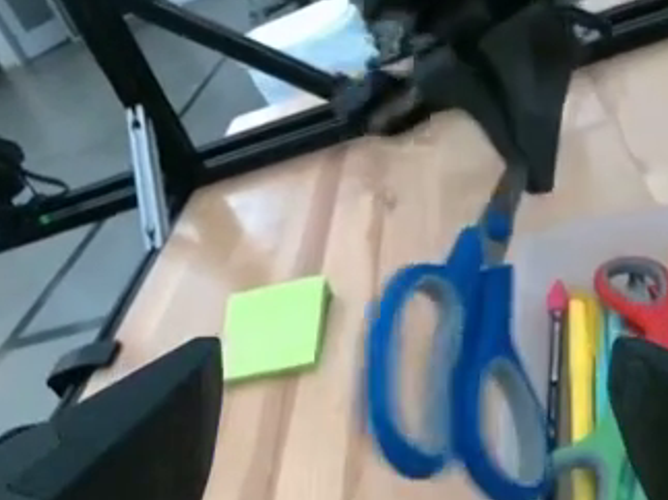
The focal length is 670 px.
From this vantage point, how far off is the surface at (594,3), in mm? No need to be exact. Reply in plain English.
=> I'd estimate 676 millimeters.
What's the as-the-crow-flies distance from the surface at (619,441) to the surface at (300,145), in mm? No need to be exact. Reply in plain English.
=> That's roughly 492 millimeters.
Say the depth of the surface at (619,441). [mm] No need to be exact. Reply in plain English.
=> Looks like 276 millimeters.
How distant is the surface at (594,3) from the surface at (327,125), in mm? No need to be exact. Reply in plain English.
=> 301 millimeters
